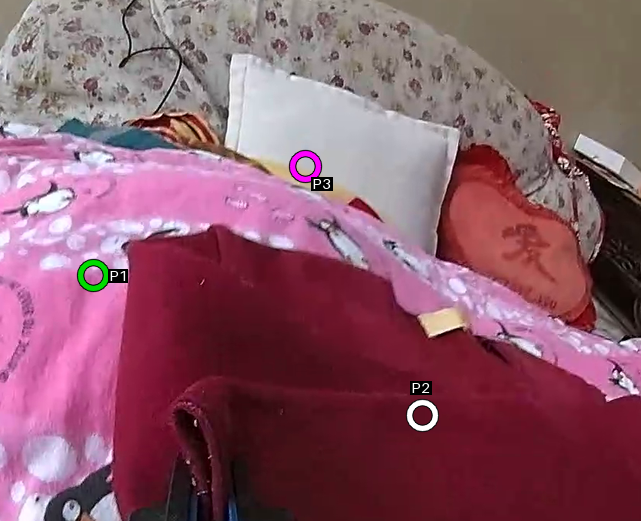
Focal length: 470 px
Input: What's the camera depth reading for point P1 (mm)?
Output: 178 millimeters.
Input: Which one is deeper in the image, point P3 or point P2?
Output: Point P3.
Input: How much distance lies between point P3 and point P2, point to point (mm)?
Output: 536 millimeters.
